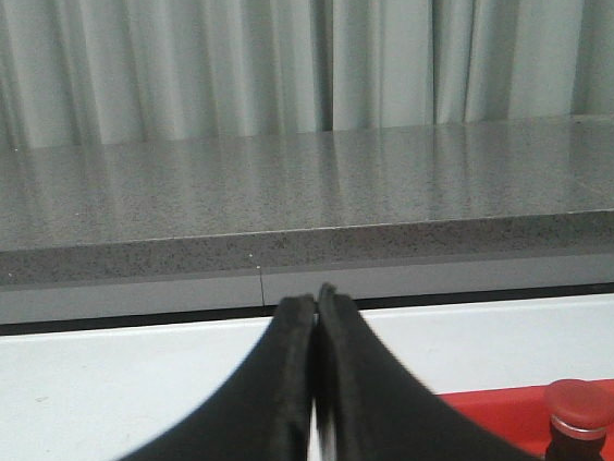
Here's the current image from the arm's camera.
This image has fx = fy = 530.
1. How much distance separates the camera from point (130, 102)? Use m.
It's 1.034 metres away.
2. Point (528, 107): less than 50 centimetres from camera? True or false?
False
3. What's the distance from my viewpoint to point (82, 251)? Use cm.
It's roughly 54.9 centimetres from the lens.
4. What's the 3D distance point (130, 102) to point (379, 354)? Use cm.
roughly 104.4 centimetres
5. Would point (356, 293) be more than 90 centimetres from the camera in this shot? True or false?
False
